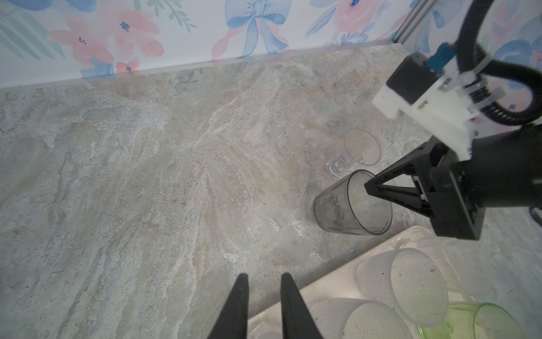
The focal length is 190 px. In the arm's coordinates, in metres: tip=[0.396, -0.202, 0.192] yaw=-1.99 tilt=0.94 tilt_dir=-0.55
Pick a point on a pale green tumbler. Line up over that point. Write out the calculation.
Pale green tumbler: at (473, 320)
Where the gripper would land: (240, 279)
Offset right in the image ~ 0.257 m
Offset up in the image ~ -0.040 m
Image right, in the arm's axes = (cos(yaw), sin(yaw)) = (cos(-1.99), sin(-1.99)) = (-0.407, -0.913)
Image up, in the arm's axes = (-sin(yaw), cos(yaw)) = (0.913, -0.407)
Move = offset right * image right + offset up * image up = 0.257 * (-0.407, -0.913) + (-0.040) * (0.913, -0.407) = (-0.141, -0.218) m
New position = tip + move = (0.396, -0.202) + (-0.141, -0.218) = (0.255, -0.420) m
Length of the move = sqrt((-0.141)**2 + (-0.218)**2) = 0.260 m
Lined up before the move (within 0.02 m)? 0.260 >= 0.02, so no
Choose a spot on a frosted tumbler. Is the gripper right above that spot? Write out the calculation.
Frosted tumbler: at (399, 279)
Where the gripper would land: (240, 279)
Offset right in the image ~ 0.172 m
Offset up in the image ~ -0.001 m
Image right, in the arm's axes = (cos(yaw), sin(yaw)) = (cos(-1.99), sin(-1.99)) = (-0.407, -0.913)
Image up, in the arm's axes = (-sin(yaw), cos(yaw)) = (0.913, -0.407)
Move = offset right * image right + offset up * image up = 0.172 * (-0.407, -0.913) + (-0.001) * (0.913, -0.407) = (-0.071, -0.157) m
New position = tip + move = (0.396, -0.202) + (-0.071, -0.157) = (0.325, -0.359) m
Length of the move = sqrt((-0.071)**2 + (-0.157)**2) = 0.172 m
Lined up (within 0.02 m)? 0.172 >= 0.02, so no
